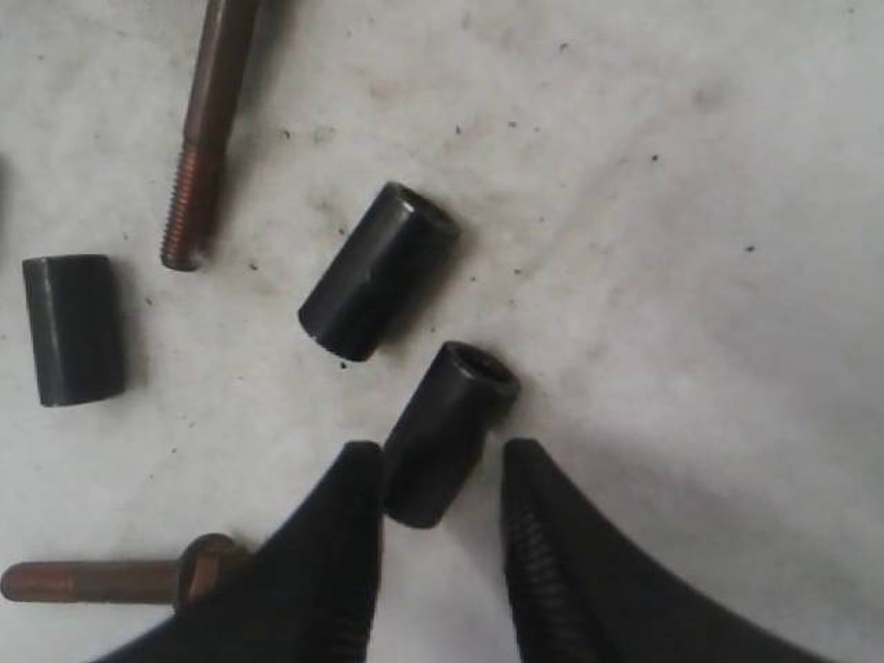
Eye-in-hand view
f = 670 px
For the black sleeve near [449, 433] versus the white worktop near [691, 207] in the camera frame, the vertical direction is down.
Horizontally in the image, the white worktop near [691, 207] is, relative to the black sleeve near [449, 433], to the right.
